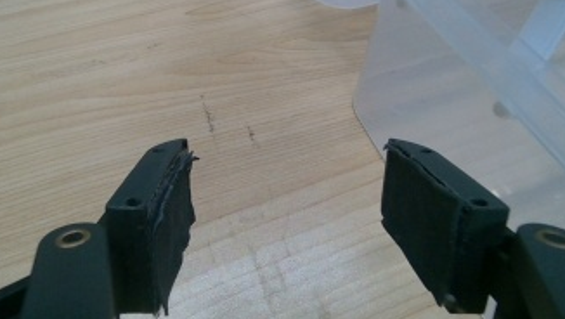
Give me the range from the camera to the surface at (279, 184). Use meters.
Looks like 0.201 meters.

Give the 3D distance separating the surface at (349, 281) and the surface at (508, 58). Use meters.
About 0.112 meters apart.

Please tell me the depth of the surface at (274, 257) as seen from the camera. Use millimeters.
I'd say 181 millimeters.

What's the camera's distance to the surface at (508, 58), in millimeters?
I'd estimate 116 millimeters.

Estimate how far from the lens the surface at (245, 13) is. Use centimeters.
Roughly 26.9 centimeters from the viewpoint.

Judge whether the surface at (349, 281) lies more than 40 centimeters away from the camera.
no

